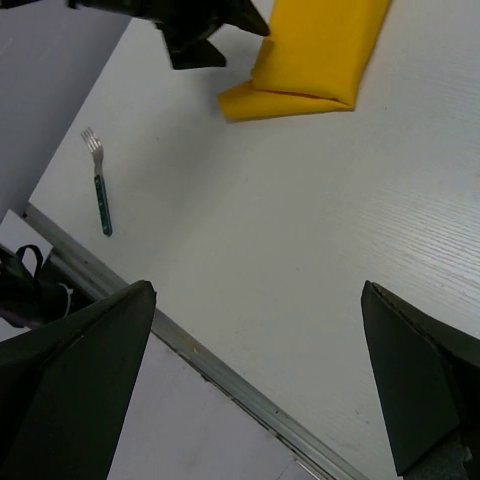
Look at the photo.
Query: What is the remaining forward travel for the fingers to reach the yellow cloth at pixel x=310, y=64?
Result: Approximately 39.4 centimetres
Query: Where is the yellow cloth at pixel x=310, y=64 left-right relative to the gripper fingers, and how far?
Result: Right by 4.8 centimetres
